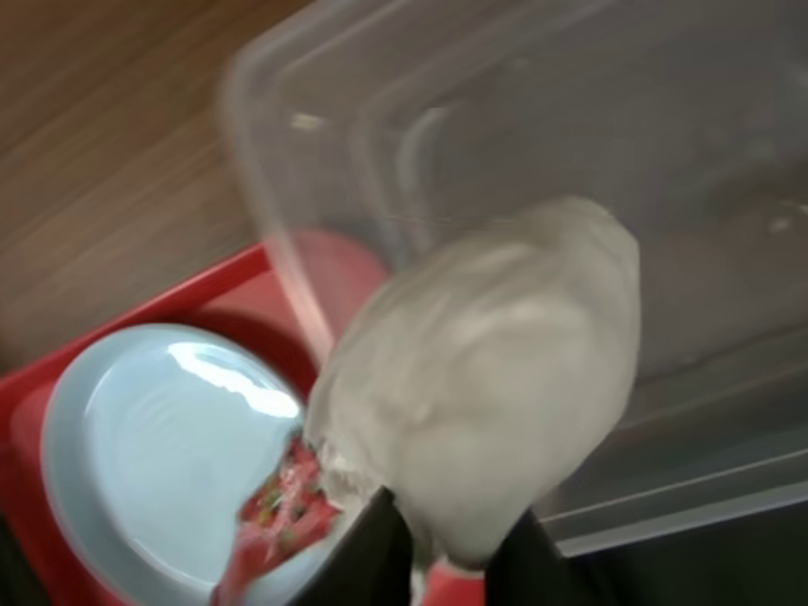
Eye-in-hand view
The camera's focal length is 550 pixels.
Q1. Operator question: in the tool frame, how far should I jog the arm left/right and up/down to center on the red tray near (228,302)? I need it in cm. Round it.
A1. 12 centimeters left, then 5 centimeters down

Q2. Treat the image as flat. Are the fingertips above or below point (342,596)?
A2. above

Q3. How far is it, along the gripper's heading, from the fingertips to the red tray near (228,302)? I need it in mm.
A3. roughly 195 millimeters

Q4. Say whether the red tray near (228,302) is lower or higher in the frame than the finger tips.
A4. higher

